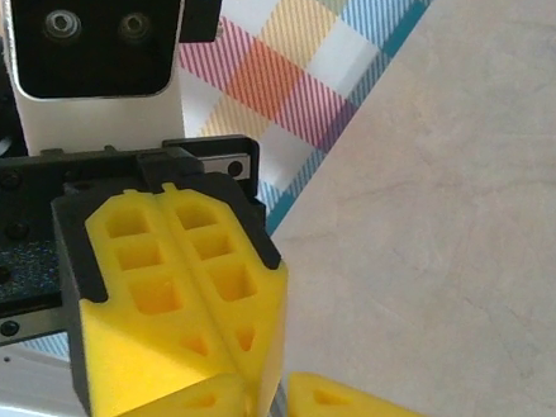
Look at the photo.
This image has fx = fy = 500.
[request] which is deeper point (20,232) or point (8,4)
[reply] point (20,232)
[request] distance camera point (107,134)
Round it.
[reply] 16 cm
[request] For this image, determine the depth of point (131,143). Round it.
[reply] 16 cm
